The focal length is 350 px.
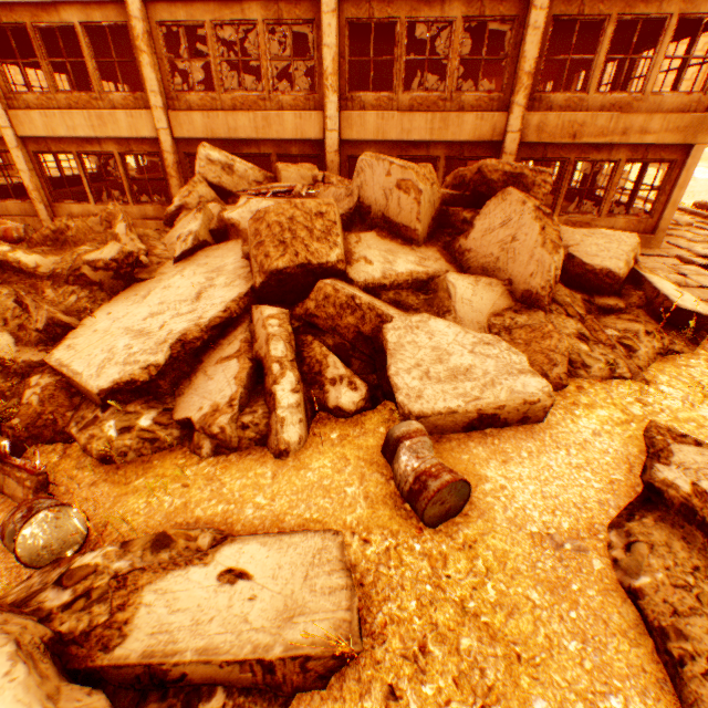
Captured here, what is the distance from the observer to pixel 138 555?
113 inches

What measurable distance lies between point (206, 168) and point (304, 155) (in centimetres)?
297

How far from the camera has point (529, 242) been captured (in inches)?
233

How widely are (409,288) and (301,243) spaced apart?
2.04m

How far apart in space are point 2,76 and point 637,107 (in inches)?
699

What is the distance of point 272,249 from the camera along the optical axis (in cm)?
549

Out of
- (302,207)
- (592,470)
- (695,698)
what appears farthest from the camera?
(302,207)

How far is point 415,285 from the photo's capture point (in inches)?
250

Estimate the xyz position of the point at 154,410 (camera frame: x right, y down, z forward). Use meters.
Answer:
(-2.69, 0.77, 4.76)

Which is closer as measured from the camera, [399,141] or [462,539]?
[462,539]

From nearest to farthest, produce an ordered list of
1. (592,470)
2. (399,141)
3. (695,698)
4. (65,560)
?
(695,698) < (65,560) < (592,470) < (399,141)

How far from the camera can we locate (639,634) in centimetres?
250

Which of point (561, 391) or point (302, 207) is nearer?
point (561, 391)

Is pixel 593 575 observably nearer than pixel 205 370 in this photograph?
Yes

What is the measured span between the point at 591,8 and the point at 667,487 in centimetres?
1117

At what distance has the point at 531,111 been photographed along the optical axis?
955 cm

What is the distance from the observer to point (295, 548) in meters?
2.97

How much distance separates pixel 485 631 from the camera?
2547 mm

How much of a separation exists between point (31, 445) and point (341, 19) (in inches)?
445

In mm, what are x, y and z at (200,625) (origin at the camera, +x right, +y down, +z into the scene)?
(-1021, 1810, 2359)

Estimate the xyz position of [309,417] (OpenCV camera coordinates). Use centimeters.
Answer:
(-56, 80, 445)

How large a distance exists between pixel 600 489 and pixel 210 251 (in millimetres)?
7490

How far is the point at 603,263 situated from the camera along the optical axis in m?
6.65
